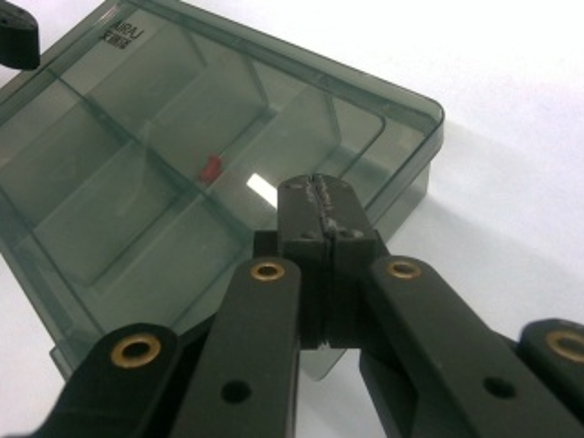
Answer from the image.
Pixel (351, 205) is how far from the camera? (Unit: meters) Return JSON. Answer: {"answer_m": 0.098}
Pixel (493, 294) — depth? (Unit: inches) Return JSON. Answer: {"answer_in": 5.4}
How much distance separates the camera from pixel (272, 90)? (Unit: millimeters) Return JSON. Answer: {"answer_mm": 195}
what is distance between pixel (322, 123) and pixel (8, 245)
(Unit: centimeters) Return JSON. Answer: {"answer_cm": 13.2}
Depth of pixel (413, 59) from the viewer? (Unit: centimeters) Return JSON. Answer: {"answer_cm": 19.8}
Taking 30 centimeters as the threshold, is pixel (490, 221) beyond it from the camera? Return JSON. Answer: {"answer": false}
